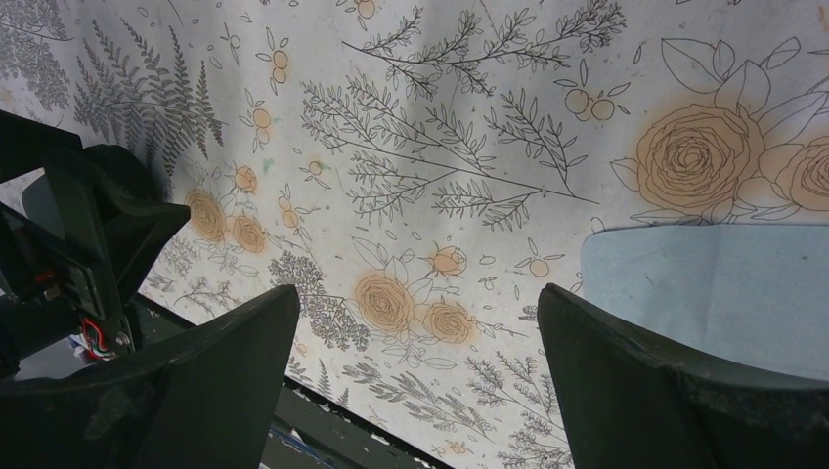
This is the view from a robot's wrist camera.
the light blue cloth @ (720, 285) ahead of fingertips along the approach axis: 1.3 centimetres
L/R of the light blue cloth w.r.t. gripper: right
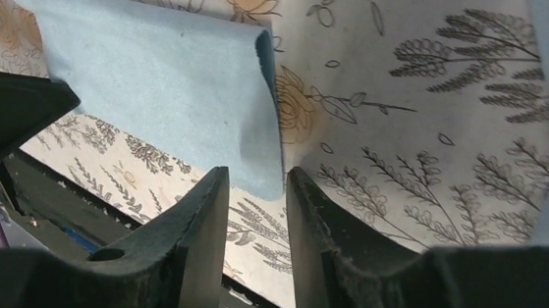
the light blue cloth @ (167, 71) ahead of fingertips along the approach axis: 3.6 centimetres
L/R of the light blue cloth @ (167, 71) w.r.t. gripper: left
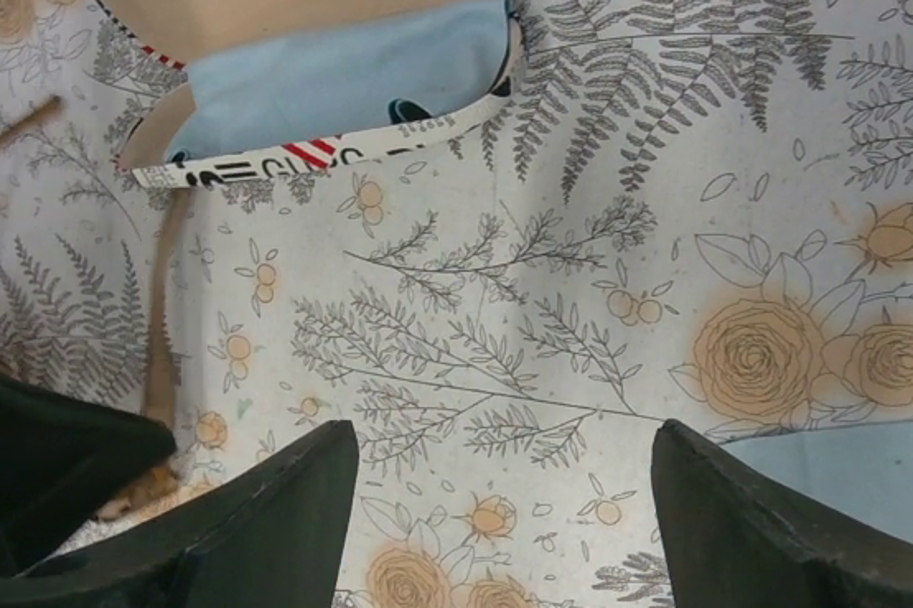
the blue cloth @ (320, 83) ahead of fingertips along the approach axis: 14.7 centimetres
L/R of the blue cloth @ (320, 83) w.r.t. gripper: left
